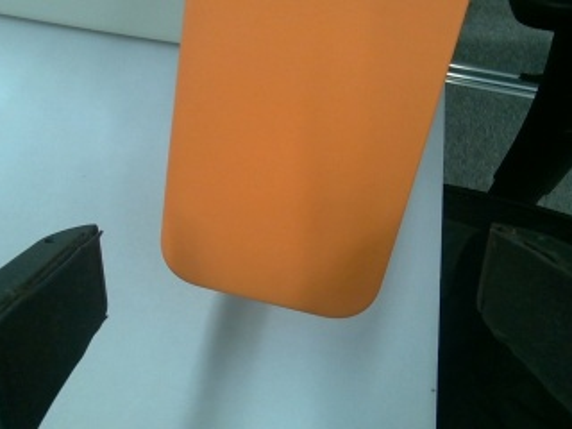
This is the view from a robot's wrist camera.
Of the case at [301, 152] and the point at [143, 256], is the latter farther from the camera? Yes or no?
Answer: Yes.
depth from camera for the point at [215, 33]
Tell me briefly.
Answer: Looks like 105 mm.
What is the depth value of the point at [161, 151]? Tell me briefly.
Answer: Approximately 221 mm.
Estimate the camera's range to the point at [36, 231]. Tell me briefly.
Answer: The depth is 191 mm.
Please tell me the depth of the point at [38, 56] as seen from the camera. Tell me briefly.
Answer: Looks like 249 mm.
Which of these two is further from the camera: the point at [292, 311], the point at [370, 172]? Tell me briefly.
Answer: The point at [292, 311] is more distant.
